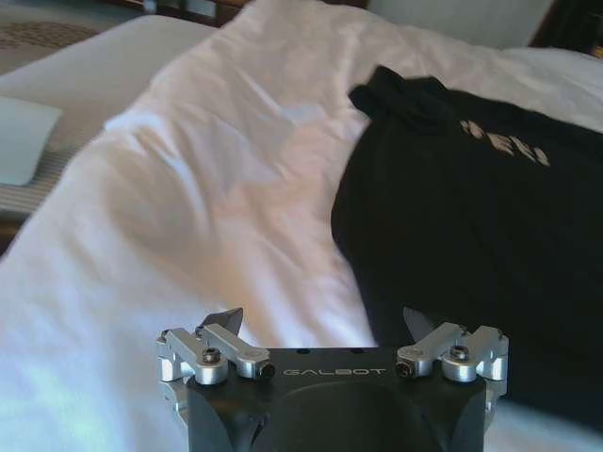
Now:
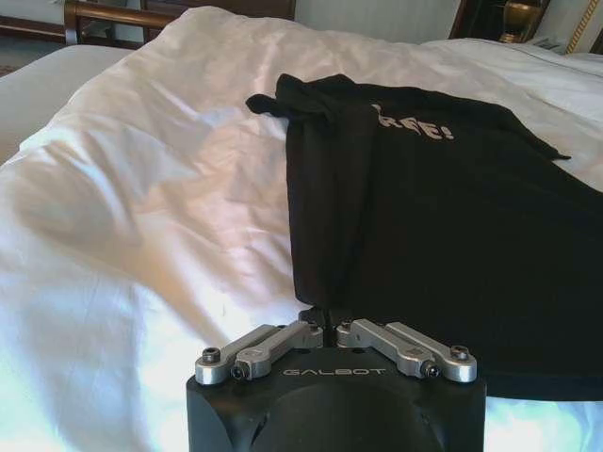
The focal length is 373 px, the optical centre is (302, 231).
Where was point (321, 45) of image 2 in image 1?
[402, 42]
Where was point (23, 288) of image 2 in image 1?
[112, 305]
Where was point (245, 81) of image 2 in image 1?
[327, 76]
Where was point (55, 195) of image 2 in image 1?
[144, 192]
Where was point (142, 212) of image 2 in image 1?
[223, 217]
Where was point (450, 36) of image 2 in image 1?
[532, 43]
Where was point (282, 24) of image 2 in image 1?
[361, 15]
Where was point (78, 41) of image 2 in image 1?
[156, 11]
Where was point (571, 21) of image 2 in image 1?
out of view
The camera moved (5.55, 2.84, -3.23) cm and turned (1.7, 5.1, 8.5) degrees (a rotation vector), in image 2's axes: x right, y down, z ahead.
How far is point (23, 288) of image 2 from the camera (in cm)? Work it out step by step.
In image 1: (112, 305)
Lens distortion: small
Corrected for the turn = (112, 305) rotated by (-1.7, -5.1, -8.5) degrees = (81, 352)
Disparity in y = 352 − 288 = 64 px
Pixels from centre = 352 − 231 = 121 px
Depth = (focal length × move down − pixels from centre × move ahead) / disparity = (373 × 2.84 − 121 × (-3.23)) / 64 = (1059.32 − (-390.83)) / 64 = 1450.15 / 64 = 22.7 cm
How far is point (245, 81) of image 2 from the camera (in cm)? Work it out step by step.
In image 1: (327, 76)
Lens distortion: small
Corrected for the turn = (327, 76) rotated by (-1.7, -5.1, -8.5) degrees = (272, 89)
Disparity in x = 272 − 245 = 27 px
Pixels from centre = 272 − 302 = -30 px
Depth = (focal length × move right − pixels from centre × move ahead) / disparity = (373 × 5.55 − (-30) × (-3.23)) / 27 = (2070.15 − 96.9) / 27 = 1973.25 / 27 = 73.1 cm
